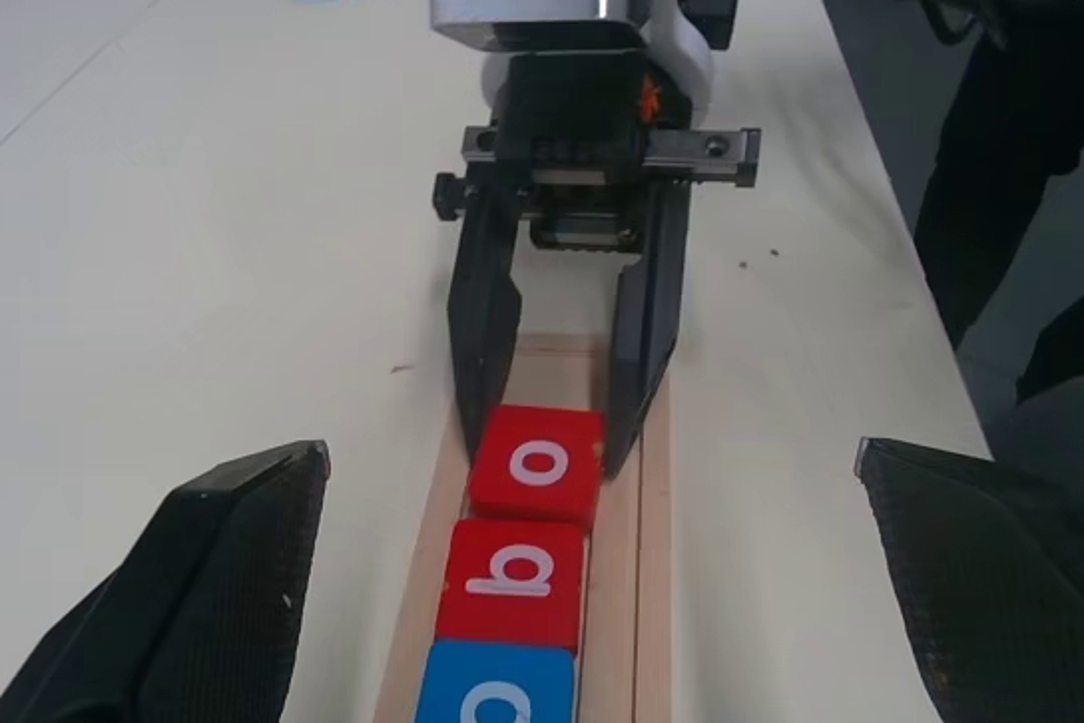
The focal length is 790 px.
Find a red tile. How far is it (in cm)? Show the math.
Position in the image: (515, 570)
Endpoints: (447, 575), (580, 589)
Span in pixels = √((580 - 447)² + (589 - 575)²) = 134 px
Real span ≈ 2.9 cm
Distance = focal length · real span / span in pixels = 790 · 2.9 / 134 = 17.1 cm
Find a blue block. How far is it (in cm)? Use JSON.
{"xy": [497, 700], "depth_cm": 15.3}
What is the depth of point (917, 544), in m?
0.089
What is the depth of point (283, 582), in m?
0.086
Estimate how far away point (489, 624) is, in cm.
16.5
